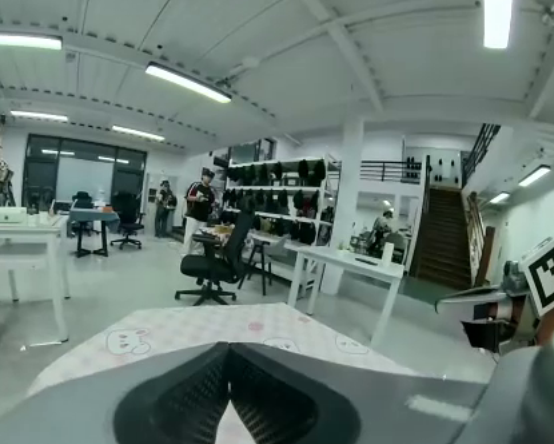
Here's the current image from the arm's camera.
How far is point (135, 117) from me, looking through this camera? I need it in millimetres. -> 3312 mm
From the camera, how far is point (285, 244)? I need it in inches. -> 103.1 in
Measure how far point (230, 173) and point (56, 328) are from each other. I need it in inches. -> 136.0 in
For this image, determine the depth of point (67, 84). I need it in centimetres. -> 182.5 cm
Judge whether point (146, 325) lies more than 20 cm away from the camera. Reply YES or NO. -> YES
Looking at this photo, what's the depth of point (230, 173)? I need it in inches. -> 145.5 in
